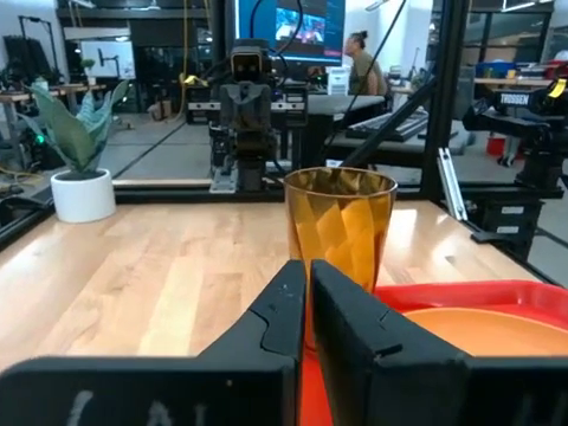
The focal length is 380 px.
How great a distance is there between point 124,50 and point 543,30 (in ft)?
17.523

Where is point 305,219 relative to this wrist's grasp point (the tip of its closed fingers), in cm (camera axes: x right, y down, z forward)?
(1.0, -1.5, 18.3)

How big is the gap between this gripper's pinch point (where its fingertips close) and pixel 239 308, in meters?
0.322

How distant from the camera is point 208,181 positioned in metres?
0.820

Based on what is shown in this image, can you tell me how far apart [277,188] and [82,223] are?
14.27 inches

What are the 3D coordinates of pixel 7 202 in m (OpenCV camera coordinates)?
(-0.474, -0.017, 0.636)

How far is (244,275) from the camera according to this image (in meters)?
0.484

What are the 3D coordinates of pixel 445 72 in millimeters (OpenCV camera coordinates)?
(293, -255, 706)

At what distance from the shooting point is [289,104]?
56.7 centimetres

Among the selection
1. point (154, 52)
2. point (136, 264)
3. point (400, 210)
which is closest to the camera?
point (136, 264)

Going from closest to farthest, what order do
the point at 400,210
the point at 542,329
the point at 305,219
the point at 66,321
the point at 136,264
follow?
the point at 305,219, the point at 542,329, the point at 66,321, the point at 136,264, the point at 400,210

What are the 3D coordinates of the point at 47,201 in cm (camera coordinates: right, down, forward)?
(-41.1, -2.0, 64.9)

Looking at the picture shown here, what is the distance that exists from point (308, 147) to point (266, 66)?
54.3cm

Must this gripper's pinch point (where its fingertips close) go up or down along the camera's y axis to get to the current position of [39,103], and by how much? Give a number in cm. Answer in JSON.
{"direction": "up", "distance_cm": 18.2}

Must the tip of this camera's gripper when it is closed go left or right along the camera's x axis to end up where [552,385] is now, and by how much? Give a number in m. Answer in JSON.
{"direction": "right", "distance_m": 0.019}

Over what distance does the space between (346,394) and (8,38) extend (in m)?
5.631

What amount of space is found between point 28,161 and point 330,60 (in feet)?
12.454

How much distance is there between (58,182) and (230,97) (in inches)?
13.01

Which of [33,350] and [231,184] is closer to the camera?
[33,350]

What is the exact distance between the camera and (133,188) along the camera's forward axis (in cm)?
77.9

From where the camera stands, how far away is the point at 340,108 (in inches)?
44.48

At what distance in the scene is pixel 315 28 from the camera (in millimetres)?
1415

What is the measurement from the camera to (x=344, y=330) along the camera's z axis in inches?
2.82

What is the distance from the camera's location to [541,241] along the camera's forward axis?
252.6 centimetres

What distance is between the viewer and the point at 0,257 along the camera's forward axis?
0.513m

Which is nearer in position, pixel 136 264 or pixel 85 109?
pixel 136 264

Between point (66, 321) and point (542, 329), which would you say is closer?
point (542, 329)
